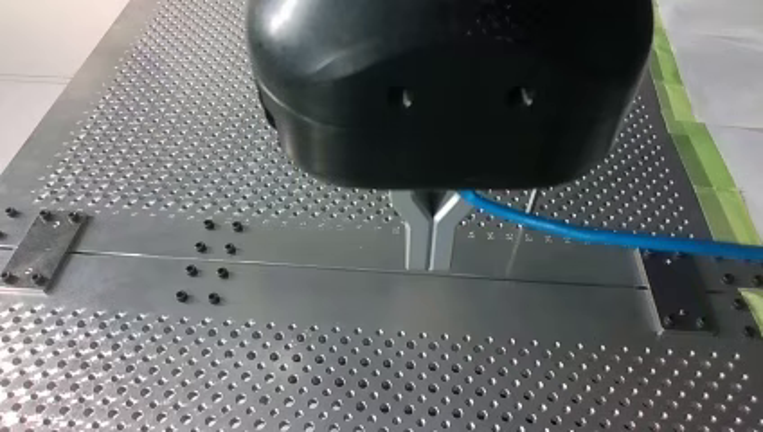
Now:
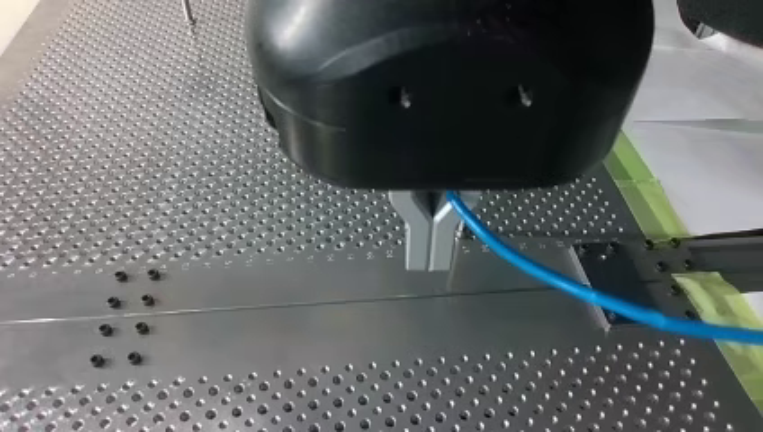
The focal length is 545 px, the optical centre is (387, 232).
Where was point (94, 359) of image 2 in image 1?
[179, 294]
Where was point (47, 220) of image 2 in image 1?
[150, 166]
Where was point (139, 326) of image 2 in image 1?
[220, 271]
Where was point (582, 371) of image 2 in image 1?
[627, 370]
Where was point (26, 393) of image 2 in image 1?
[121, 316]
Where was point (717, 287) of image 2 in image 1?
out of view
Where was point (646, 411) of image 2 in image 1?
[687, 417]
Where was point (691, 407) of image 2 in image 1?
[735, 421]
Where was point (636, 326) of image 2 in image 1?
[690, 334]
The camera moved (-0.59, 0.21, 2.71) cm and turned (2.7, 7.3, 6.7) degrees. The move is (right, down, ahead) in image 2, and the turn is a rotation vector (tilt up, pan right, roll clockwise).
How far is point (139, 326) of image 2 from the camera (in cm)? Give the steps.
In image 1: (220, 271)
Lens distortion: small
With the camera's turn undone = (220, 271) rotated by (-2.7, -7.3, -6.7) degrees = (147, 324)
Disparity in x = 147 - 139 = 8 px, too small to triangulate
Estimated depth ≈ 48.1 cm
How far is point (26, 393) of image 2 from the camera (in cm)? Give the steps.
In image 1: (121, 316)
Lens distortion: small
With the camera's turn undone = (121, 316) rotated by (-2.7, -7.3, -6.7) degrees = (40, 387)
Disparity in x = 40 - 26 = 14 px
Pixels from centre = 40 - 387 = -347 px
Depth = (focal length × move right - pixels from centre × move ahead) / disparity = (545 × (-0.59) - (-347) × 2.71) / 14 = (-321.55 - (-940.37)) / 14 = 618.82 / 14 = 44.2 cm
